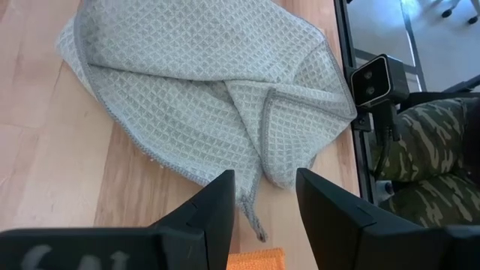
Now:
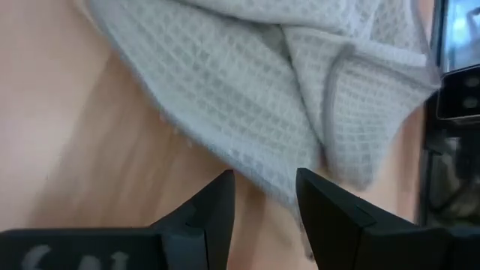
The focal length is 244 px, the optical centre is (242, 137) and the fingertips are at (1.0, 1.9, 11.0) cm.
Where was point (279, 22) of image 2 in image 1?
[220, 79]
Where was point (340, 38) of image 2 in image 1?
[264, 84]
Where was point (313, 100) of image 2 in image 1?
[251, 128]
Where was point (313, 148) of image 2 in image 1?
[257, 161]
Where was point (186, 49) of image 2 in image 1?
[159, 106]
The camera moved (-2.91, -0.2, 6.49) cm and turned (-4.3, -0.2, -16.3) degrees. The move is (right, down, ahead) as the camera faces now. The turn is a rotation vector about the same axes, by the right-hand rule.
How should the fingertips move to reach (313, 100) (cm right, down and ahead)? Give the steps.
Same point in image 1: (251, 128)
Lens distortion: small
Without the rotation = (251, 128) rotated by (4.3, 0.2, 16.3) degrees = (257, 113)
Shift in x = 257 - 313 = -56 px
Pixels from centre = 257 - 242 = 15 px
Depth = (focal length · move right - pixels from centre · move ahead) / shift = (244 · (-2.91) - 15 · 6.49) / (-56) = (-710.04 - 97.35) / (-56) = -807.39 / (-56) = 14.4 cm
Right of the camera = (x - centre x) · depth / focal length = (313 - 242) · 14.4 / 244 = 4.2 cm
Down from the camera = (y - centre y) · depth / focal length = (100 - 137) · 14.4 / 244 = -2.2 cm
Offset = (right, down, depth) - fingertips = (4.2, -2.2, 14.4) - (1.0, 1.9, 11.0) = (3.2, -4.1, 3.4) cm
Between the fingers? no
